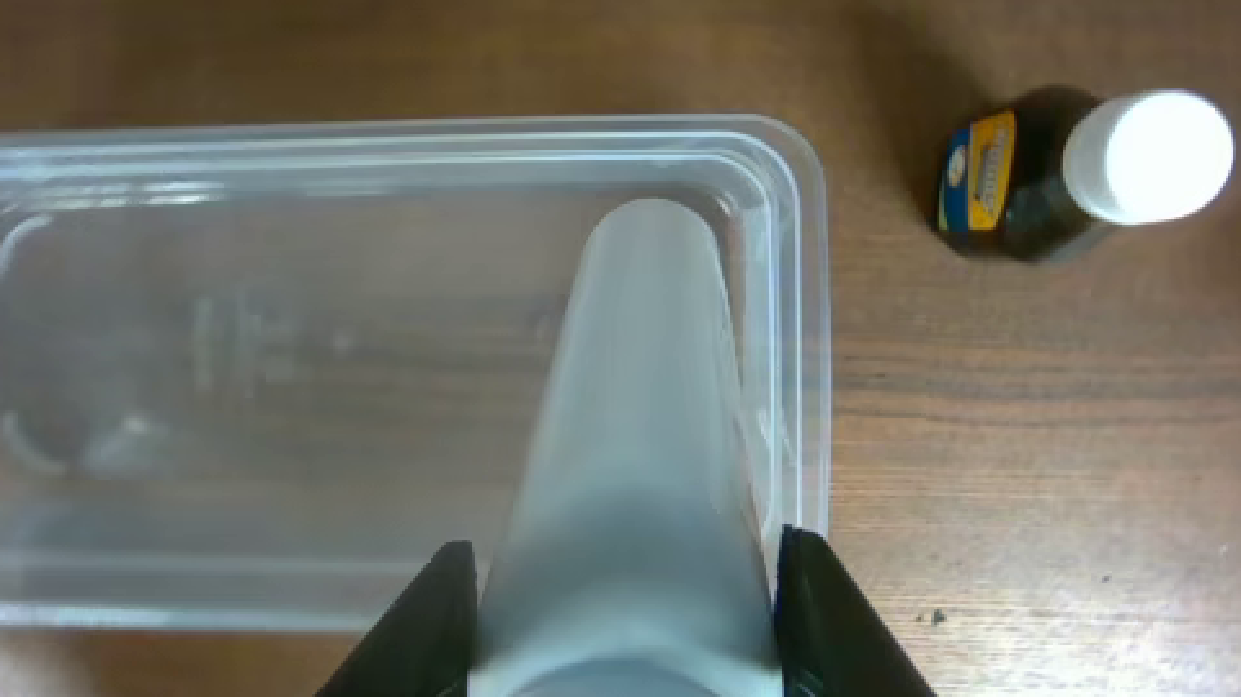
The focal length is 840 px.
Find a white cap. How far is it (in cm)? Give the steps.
Location: (1149, 145)
Edge pixels: (1148, 94), (1148, 223)
Apparent size = 223 - 94 = 129 px
Physical size ≈ 3.0 cm
Distance from the camera = focal length × physical size / apparent size = 840 × 3.0 / 129 = 19.5 cm
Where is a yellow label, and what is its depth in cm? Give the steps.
Location: (994, 130)
Edge pixels: (984, 231), (994, 118)
Apparent size = √((994 - 984)² + (231 - 118)²) = 113 px
Physical size ≈ 3.5 cm
Distance from the camera = focal length × physical size / apparent size = 840 × 3.5 / 113 = 26.0 cm
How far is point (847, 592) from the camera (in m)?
0.08
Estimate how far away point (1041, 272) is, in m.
0.30
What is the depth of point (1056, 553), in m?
0.30
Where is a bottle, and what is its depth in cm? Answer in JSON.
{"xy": [1074, 166], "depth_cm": 20.4}
